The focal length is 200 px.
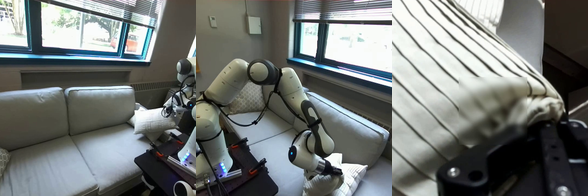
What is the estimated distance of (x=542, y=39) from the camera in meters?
0.660

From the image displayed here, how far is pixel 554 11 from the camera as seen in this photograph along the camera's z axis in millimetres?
896

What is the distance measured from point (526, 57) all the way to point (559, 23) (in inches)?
19.90

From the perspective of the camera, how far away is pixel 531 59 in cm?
59.4

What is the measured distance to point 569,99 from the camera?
1389 millimetres

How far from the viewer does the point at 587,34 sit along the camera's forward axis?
3.254ft

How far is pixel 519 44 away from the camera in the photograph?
0.591m

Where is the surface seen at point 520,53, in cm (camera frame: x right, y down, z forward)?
(8.8, -12.8, 57.7)

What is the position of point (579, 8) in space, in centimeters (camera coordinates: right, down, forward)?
(39.7, -40.0, 85.8)

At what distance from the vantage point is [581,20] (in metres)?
0.917

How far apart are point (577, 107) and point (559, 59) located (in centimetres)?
34.7

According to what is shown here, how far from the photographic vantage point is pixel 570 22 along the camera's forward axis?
0.935 meters

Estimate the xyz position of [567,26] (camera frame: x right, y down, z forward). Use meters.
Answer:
(0.387, -0.359, 0.964)

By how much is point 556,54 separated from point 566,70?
0.699ft

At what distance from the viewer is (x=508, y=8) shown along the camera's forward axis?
24.18 inches

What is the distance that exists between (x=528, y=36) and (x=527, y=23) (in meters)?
0.051
